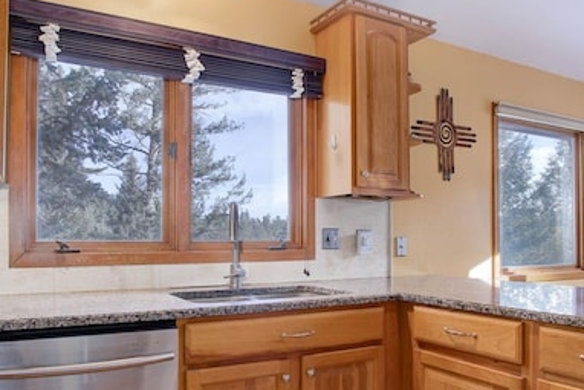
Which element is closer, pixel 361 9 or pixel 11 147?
pixel 11 147

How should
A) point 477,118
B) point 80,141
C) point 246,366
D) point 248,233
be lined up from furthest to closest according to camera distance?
point 477,118, point 248,233, point 80,141, point 246,366

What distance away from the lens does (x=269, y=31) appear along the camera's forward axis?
100 inches

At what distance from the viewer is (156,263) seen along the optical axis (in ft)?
6.91

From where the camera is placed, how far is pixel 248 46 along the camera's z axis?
242 cm

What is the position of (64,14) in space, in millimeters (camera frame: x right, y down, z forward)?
(-929, -732, 1962)

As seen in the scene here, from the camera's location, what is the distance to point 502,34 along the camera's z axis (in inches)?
129

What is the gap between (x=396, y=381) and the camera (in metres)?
2.03

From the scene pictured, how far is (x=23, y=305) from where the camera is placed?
5.08ft

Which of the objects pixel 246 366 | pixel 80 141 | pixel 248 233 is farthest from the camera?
pixel 248 233

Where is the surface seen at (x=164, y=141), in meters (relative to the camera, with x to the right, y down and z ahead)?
(-0.60, -0.25, 2.23)

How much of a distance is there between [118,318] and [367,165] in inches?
56.1

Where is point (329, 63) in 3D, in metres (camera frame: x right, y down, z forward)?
(0.19, -0.68, 2.58)

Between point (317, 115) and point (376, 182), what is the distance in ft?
1.63

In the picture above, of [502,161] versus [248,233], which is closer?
[248,233]

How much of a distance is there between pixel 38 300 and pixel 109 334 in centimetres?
43

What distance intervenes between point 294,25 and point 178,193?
1.12 m

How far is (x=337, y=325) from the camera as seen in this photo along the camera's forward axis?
1.87 metres

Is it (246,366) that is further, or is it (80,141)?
(80,141)

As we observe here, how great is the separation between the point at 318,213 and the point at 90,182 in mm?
1163

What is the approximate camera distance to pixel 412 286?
2.24 meters

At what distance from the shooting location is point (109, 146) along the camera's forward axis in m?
2.11

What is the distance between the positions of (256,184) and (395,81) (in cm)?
87
